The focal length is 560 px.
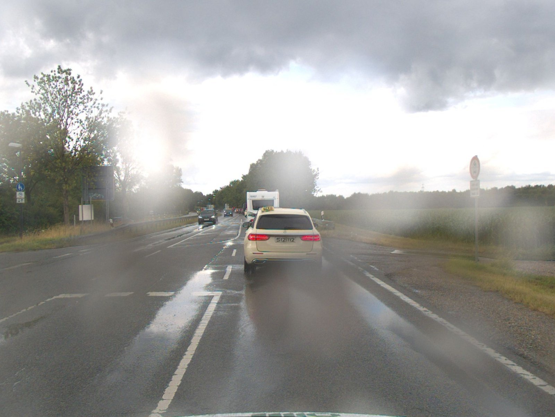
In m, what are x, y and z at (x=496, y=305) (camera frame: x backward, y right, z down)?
(-9.47, 3.67, 1.55)

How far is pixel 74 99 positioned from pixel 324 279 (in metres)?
37.0

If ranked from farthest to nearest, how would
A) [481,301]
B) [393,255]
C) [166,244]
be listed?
[166,244] → [393,255] → [481,301]

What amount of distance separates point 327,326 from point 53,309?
438 centimetres

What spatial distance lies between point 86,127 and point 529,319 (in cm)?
4215

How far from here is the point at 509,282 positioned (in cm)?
1190

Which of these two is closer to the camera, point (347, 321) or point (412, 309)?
point (347, 321)

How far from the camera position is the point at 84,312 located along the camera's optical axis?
27.3 ft

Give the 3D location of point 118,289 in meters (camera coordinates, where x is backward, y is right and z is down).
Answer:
(-10.57, -3.01, 1.47)

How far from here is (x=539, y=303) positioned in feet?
31.1

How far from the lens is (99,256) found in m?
19.1

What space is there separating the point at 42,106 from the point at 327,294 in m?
38.2

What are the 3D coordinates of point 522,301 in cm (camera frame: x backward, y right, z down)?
(-1008, 437, 157)

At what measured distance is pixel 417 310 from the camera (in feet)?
27.7

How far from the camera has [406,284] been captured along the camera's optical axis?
11.8 m

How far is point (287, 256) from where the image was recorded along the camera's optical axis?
12.2 m

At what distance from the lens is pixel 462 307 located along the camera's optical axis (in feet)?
29.5

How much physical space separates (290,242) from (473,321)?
5052 mm

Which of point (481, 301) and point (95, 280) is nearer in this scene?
point (481, 301)

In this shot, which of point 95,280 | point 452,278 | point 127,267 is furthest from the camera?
point 127,267

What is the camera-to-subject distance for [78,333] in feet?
22.5

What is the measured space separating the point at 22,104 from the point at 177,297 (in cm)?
3813

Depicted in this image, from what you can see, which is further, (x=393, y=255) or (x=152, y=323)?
(x=393, y=255)
